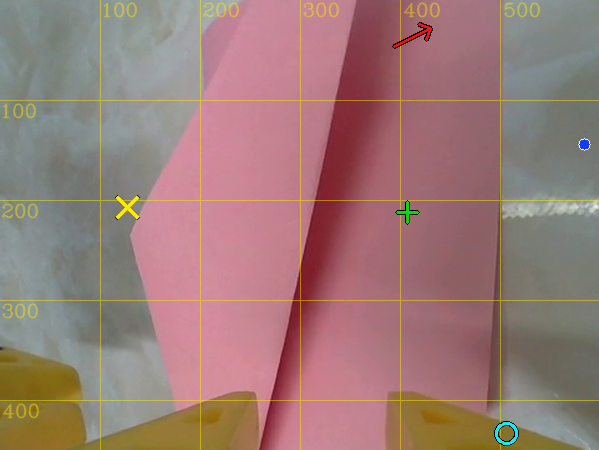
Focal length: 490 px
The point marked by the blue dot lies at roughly 0.089 m from the camera.
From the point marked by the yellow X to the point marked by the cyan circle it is 0.171 m.
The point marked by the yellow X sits 0.204 m from the camera.
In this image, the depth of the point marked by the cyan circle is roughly 0.070 m.
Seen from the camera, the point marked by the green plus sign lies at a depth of 0.115 m.
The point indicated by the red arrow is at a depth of 0.109 m.
